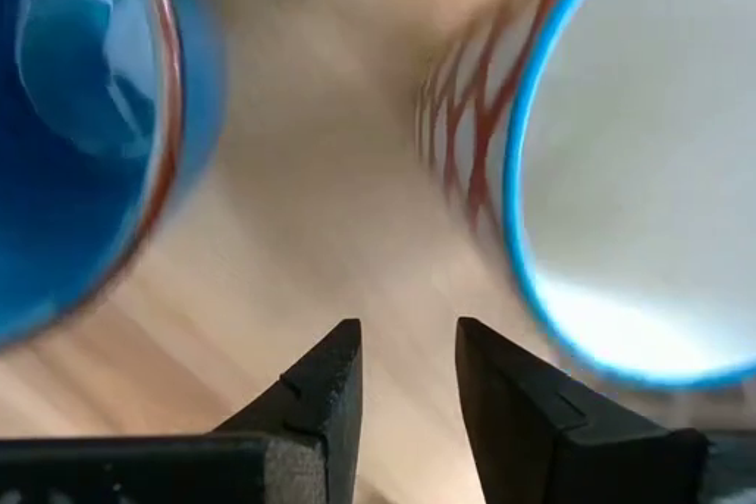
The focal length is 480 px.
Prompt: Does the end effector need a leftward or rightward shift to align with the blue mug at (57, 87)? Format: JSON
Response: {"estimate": "left"}

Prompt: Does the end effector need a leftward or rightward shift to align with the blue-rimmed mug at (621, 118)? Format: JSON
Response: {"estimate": "right"}

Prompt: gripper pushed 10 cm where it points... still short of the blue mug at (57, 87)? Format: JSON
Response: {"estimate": false}

